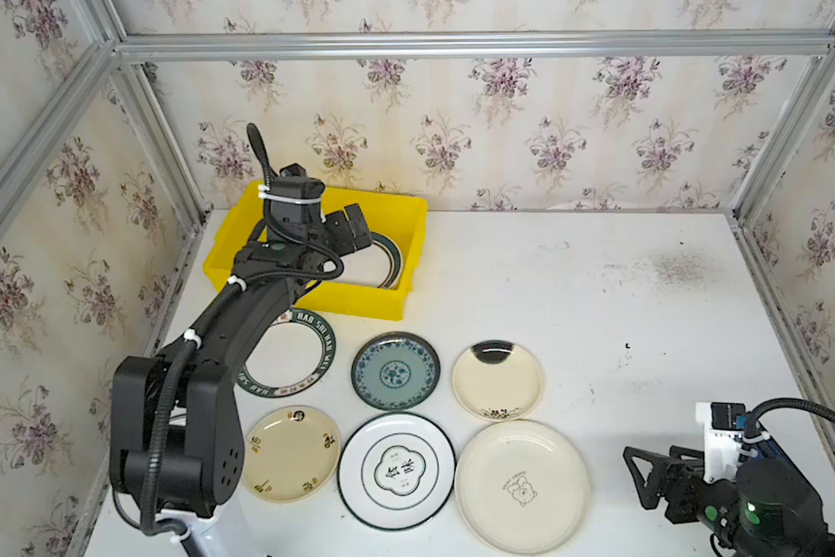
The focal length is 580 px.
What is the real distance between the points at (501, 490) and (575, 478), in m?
0.113
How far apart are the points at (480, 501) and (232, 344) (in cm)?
47.8
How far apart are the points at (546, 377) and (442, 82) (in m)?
0.578
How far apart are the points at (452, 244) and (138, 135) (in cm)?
61.8
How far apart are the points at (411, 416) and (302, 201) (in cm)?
39.7
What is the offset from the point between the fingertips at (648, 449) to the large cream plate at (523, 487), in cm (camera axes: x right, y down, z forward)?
-15.2, 8.8, 10.2
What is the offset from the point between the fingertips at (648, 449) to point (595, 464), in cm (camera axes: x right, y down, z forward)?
-3.9, 6.2, 12.6
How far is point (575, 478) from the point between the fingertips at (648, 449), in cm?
14.9
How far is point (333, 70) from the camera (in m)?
1.073
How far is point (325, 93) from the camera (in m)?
1.103
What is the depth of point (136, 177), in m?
1.058
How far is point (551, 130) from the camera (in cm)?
116.2
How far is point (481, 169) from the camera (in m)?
1.221
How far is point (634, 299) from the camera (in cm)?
110.5
